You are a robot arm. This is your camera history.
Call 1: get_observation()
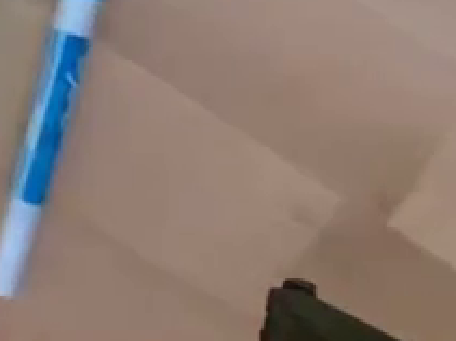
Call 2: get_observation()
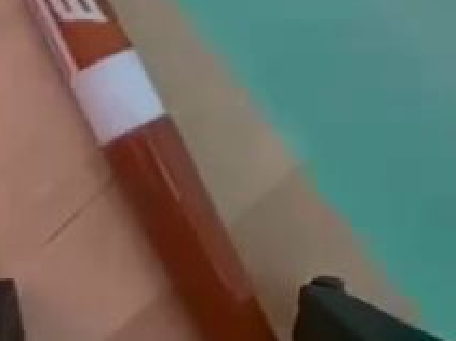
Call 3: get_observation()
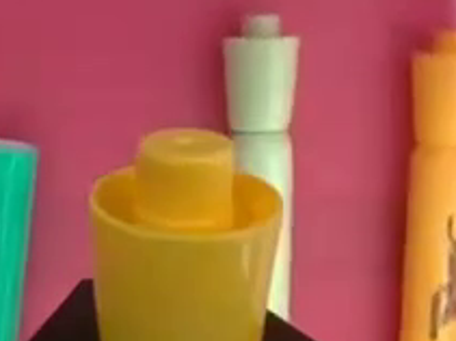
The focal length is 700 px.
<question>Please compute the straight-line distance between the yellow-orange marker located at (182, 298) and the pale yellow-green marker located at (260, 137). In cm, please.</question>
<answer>Approx. 11.7 centimetres</answer>
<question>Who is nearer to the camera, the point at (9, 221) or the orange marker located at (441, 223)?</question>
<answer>The point at (9, 221)</answer>
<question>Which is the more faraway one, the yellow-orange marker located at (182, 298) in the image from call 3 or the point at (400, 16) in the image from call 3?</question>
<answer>The point at (400, 16) in the image from call 3</answer>
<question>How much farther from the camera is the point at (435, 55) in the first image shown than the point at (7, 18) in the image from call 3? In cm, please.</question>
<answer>3.4 centimetres</answer>
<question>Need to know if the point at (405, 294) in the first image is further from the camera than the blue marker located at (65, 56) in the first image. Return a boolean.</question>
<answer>True</answer>
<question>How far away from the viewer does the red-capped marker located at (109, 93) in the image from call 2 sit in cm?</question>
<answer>Approx. 10.0 centimetres</answer>
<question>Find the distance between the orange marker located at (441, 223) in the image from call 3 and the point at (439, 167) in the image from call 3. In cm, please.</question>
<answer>Approx. 1.5 centimetres</answer>
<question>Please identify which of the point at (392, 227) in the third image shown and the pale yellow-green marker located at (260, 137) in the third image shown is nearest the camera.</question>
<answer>The pale yellow-green marker located at (260, 137) in the third image shown</answer>
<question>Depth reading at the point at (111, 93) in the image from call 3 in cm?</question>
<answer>Approx. 18.6 centimetres</answer>
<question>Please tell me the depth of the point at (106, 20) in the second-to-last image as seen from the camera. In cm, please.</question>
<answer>Approx. 10.1 centimetres</answer>
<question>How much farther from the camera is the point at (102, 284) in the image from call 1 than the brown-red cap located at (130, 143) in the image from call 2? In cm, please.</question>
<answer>10.9 centimetres</answer>
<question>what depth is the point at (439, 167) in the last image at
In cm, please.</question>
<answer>Approx. 19.4 centimetres</answer>
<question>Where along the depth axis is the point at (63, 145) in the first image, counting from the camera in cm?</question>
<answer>Approx. 20.0 centimetres</answer>
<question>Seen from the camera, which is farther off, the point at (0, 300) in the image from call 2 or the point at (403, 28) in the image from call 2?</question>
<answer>The point at (403, 28) in the image from call 2</answer>
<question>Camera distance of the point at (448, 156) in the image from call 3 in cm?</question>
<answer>Approx. 19.3 centimetres</answer>
